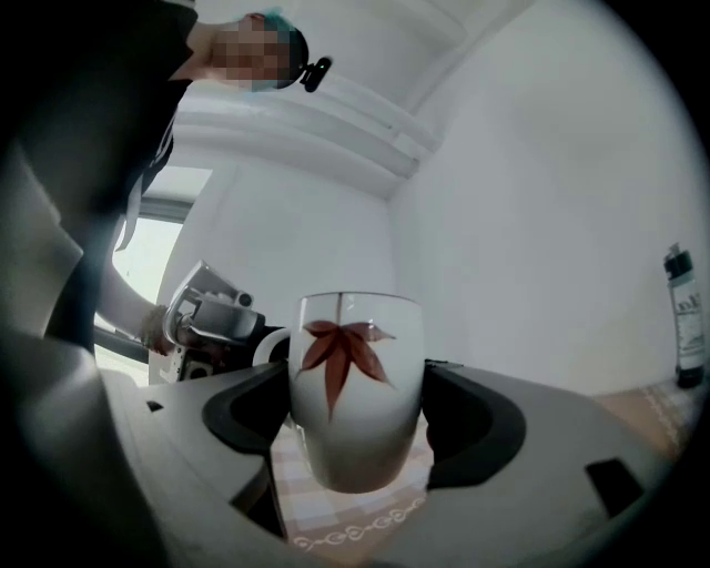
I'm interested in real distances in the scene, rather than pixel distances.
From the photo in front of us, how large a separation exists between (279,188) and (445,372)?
39.01 inches

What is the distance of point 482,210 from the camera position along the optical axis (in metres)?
0.51

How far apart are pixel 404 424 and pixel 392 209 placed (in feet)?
3.83

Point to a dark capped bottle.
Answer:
(688,316)

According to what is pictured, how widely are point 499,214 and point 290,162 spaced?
1.09 m

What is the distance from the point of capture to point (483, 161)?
19.23 inches

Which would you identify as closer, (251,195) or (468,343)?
(468,343)

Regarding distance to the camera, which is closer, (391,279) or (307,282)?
(307,282)

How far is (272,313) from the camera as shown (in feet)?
1.98

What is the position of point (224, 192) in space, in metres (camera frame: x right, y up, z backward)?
(-0.634, 0.426, -0.627)

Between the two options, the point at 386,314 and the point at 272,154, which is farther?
the point at 272,154

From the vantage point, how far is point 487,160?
470mm

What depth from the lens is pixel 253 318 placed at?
0.11 m

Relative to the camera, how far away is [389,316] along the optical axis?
65mm

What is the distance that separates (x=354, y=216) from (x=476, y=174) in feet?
2.15

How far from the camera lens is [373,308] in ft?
0.21

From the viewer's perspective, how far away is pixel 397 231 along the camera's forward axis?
38.31 inches

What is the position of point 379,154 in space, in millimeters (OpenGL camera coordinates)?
(134, 706, -800)
